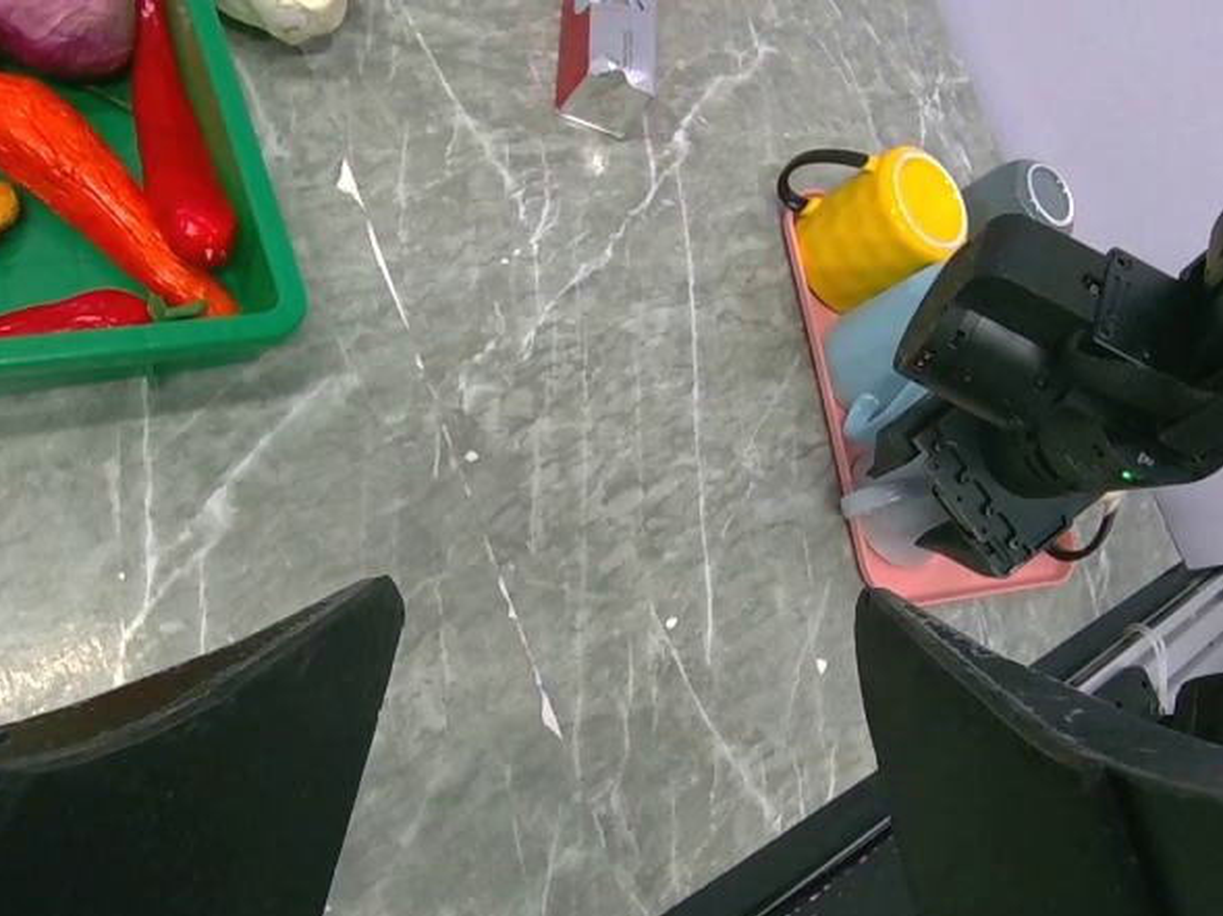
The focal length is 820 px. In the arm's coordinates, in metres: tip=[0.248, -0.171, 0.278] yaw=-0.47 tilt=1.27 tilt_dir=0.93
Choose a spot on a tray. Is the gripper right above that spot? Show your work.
Tray: at (46, 260)
Spot straight below the gripper: (364, 712)
Error right in the image ≈ -0.161 m
Error up in the image ≈ 0.183 m
Image right, in the arm's axes = (cos(yaw), sin(yaw)) = (cos(-0.47), sin(-0.47)) = (0.892, -0.453)
Image up, in the arm's axes = (-sin(yaw), cos(yaw)) = (0.453, 0.892)
Move = error right × image right + error up × image up = -0.161 × (0.892, -0.453) + 0.183 × (0.453, 0.892) = (-0.061, 0.236) m
Target = tip + move = (0.248, -0.171) + (-0.061, 0.236) = (0.187, 0.065) m
Length of the move = √((-0.061)² + 0.236²) = 0.244 m
Lined up (within 0.02 m)? 0.244 ≥ 0.02, so no
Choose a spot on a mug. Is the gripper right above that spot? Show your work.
Mug: at (895, 219)
Spot straight below the gripper: (364, 712)
Error right in the image ≈ 0.260 m
Error up in the image ≈ 0.307 m
Image right, in the arm's axes = (cos(yaw), sin(yaw)) = (cos(-0.47), sin(-0.47)) = (0.892, -0.453)
Image up, in the arm's axes = (-sin(yaw), cos(yaw)) = (0.453, 0.892)
Move = error right × image right + error up × image up = 0.260 × (0.892, -0.453) + 0.307 × (0.453, 0.892) = (0.371, 0.156) m
Target = tip + move = (0.248, -0.171) + (0.371, 0.156) = (0.619, -0.015) m
Length of the move = √(0.371² + 0.156²) = 0.402 m
Lined up (within 0.02 m)? 0.402 ≥ 0.02, so no
